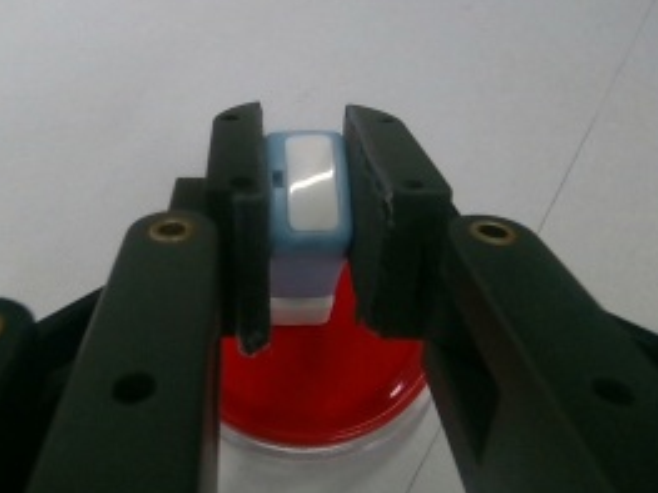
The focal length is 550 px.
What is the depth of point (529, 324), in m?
0.062
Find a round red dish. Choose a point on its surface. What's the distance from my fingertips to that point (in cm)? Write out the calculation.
Where the fingertips would meet: at (289, 179), depth: about 10.8 cm
Round red dish: at (334, 381), depth: about 12.9 cm
Ahead = object depth - fingertip depth = 12.9 - 10.8 = 2.1 cm
Right of the fingertips: about 1.2 cm
Down from the fingertips: about 4.7 cm
Total distance = sqrt(ahead^2 + right^2 + down^2) = sqrt(2.1^2 + 1.2^2 + 4.7^2) = 5.3 cm
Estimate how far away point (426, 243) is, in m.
0.086
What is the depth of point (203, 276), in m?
0.070
